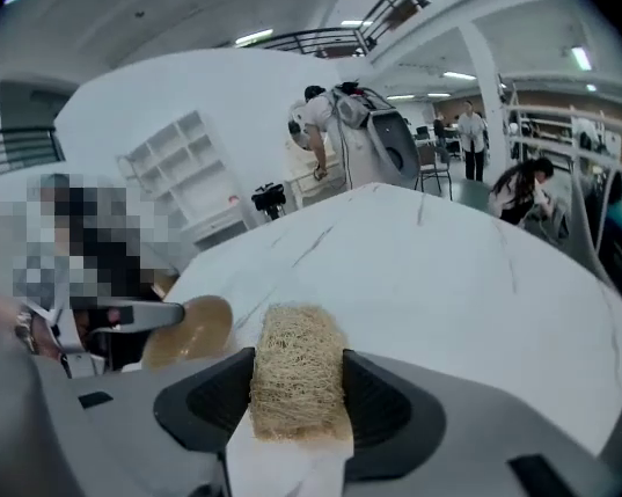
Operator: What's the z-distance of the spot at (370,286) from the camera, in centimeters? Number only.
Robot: 20.3
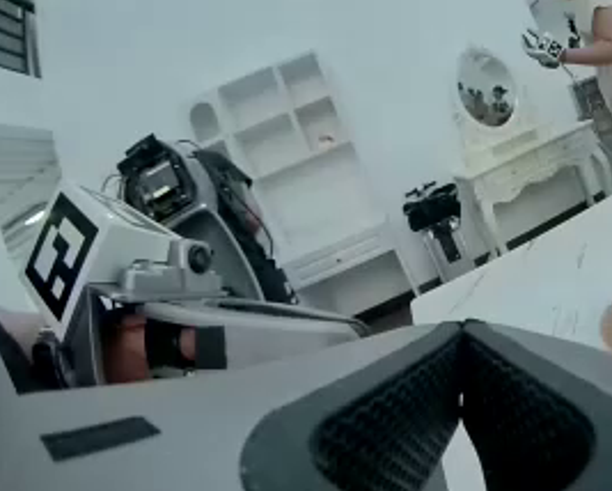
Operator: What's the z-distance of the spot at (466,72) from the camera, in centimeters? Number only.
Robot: 207.5
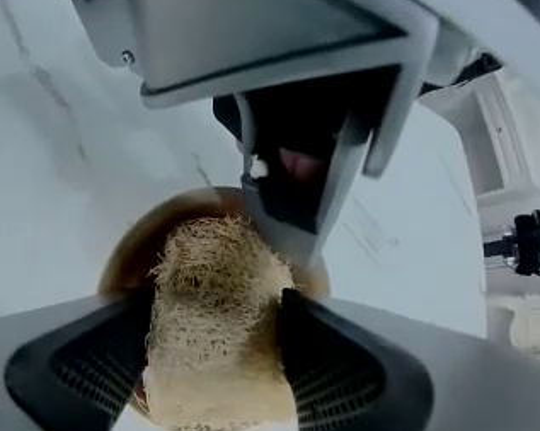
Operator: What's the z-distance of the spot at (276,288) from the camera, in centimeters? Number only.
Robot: 9.1
